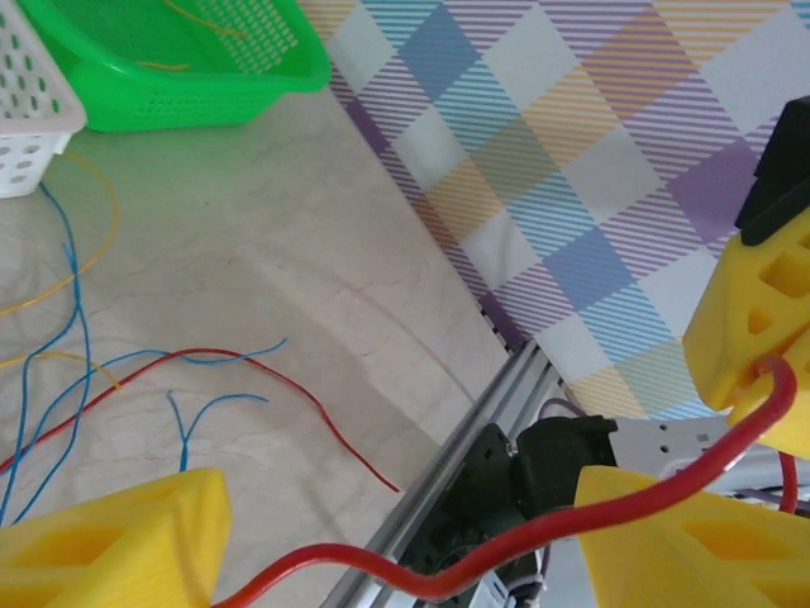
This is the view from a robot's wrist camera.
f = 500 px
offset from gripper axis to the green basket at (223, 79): 0.127 m left / 0.063 m up
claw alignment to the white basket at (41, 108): 0.212 m left / 0.050 m up
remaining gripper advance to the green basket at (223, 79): 0.326 m
